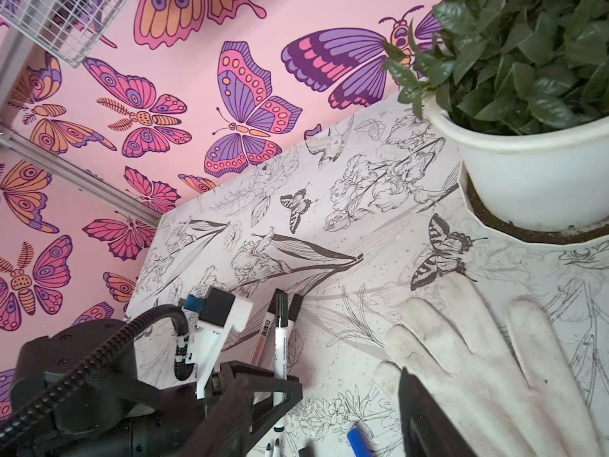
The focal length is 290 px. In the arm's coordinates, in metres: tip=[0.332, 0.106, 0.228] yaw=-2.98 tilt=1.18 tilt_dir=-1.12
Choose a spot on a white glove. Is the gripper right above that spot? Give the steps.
White glove: pixel (518, 415)
Where the gripper would land: (473, 431)
Gap right in the picture ≈ 0.037 m
Gap up in the picture ≈ 0.008 m
Picture right, in the arm's axes = (cos(yaw), sin(yaw)) = (cos(-2.98), sin(-2.98)) = (-0.987, -0.161)
Picture up, in the arm's axes = (-sin(yaw), cos(yaw)) = (0.161, -0.987)
Move = gap right × picture right + gap up × picture up = 0.037 × (-0.987, -0.161) + 0.008 × (0.161, -0.987) = (-0.035, -0.014) m
Goal = tip + move = (0.332, 0.106) + (-0.035, -0.014) = (0.297, 0.092) m
Distance to move = √((-0.035)² + (-0.014)²) = 0.038 m
Lined up (within 0.02 m)? 0.038 ≥ 0.02, so no
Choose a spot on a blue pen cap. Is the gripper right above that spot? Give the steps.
Blue pen cap: pixel (357, 441)
Where the gripper would land: (473, 431)
Gap right in the picture ≈ -0.102 m
Gap up in the picture ≈ -0.006 m
Picture right, in the arm's axes = (cos(yaw), sin(yaw)) = (cos(-2.98), sin(-2.98)) = (-0.987, -0.161)
Picture up, in the arm's axes = (-sin(yaw), cos(yaw)) = (0.161, -0.987)
Move = gap right × picture right + gap up × picture up = -0.102 × (-0.987, -0.161) + (-0.006) × (0.161, -0.987) = (0.100, 0.022) m
Goal = tip + move = (0.332, 0.106) + (0.100, 0.022) = (0.432, 0.128) m
Distance to move = √(0.100² + 0.022²) = 0.102 m
Lined up (within 0.02 m)? 0.102 ≥ 0.02, so no
